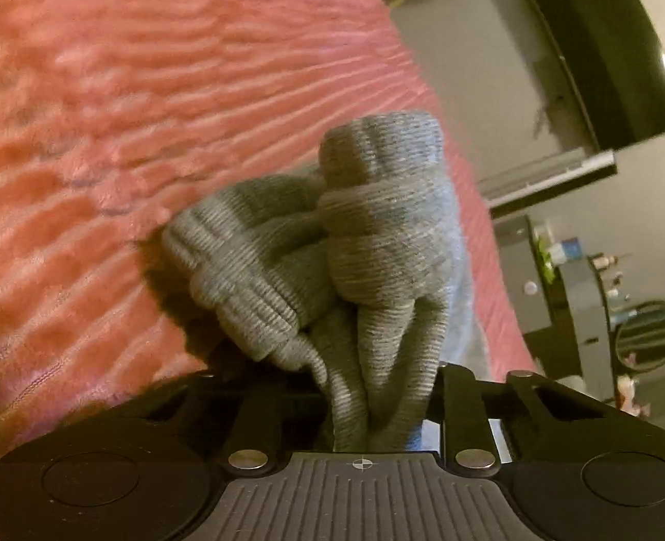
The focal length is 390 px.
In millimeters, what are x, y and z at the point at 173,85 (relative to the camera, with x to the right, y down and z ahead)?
(-61, -68, 123)

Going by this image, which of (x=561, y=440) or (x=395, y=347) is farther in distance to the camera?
(x=395, y=347)

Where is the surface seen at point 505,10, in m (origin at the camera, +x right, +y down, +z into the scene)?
(0.916, -1.408, 1.561)

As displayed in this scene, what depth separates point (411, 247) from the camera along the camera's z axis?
0.283 feet

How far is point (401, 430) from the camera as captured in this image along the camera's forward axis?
0.093 metres

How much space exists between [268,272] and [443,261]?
0.141ft

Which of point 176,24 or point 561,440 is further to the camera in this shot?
point 176,24

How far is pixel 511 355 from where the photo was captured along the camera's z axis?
19.14 inches

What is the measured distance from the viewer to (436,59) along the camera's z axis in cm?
182.6

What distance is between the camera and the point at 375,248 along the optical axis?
0.286 feet

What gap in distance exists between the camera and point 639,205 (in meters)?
1.524

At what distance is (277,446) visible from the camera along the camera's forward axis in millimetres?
68

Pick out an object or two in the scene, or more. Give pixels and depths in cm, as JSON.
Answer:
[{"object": "grey pants", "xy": [360, 243], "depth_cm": 8.8}]

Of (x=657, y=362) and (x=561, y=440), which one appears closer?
(x=561, y=440)

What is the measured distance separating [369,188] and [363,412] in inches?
2.26

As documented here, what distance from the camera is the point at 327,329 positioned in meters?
0.097

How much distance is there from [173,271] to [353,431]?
7.2 centimetres

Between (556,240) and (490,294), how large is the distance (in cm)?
167.6
